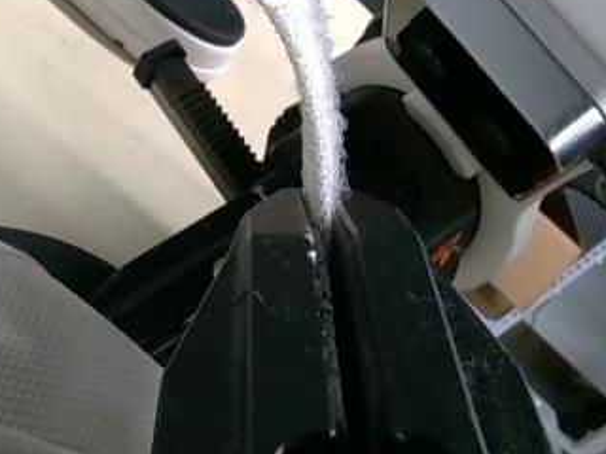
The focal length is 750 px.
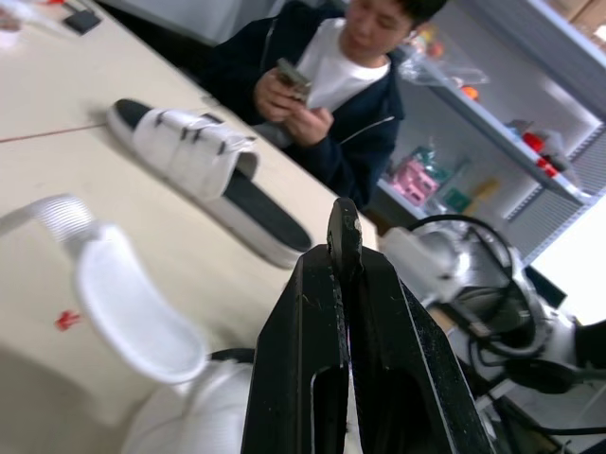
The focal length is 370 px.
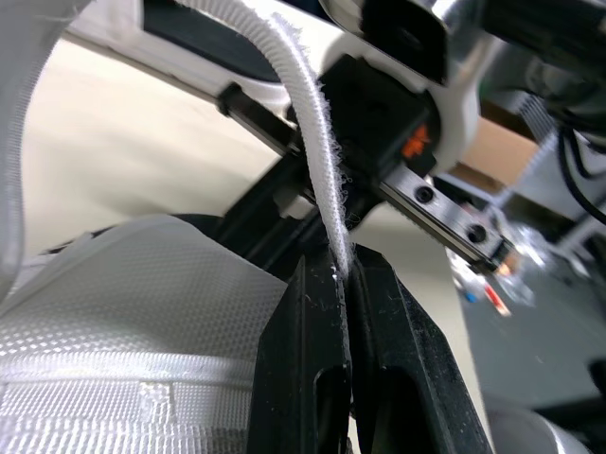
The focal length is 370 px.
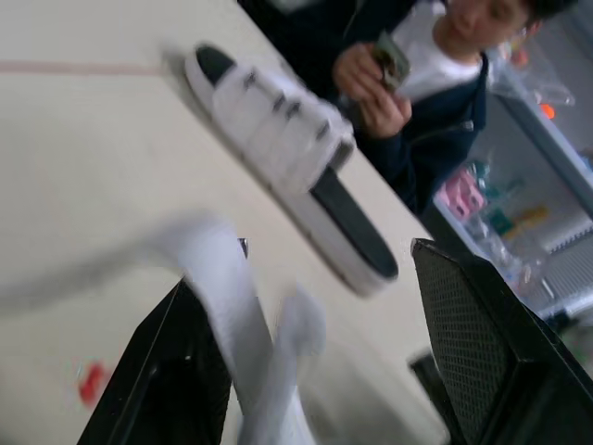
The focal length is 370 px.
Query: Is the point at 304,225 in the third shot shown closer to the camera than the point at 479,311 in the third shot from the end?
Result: Yes
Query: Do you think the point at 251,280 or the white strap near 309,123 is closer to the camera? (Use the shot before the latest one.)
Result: The white strap near 309,123
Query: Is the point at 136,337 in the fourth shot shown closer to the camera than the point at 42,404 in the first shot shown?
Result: Yes
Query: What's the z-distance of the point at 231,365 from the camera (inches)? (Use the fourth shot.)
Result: 2.7 inches
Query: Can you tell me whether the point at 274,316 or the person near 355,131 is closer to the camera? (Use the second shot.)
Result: The point at 274,316
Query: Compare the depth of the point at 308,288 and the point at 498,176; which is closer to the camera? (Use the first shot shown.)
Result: The point at 308,288
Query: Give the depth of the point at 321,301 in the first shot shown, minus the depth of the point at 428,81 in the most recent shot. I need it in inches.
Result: -29.8 inches
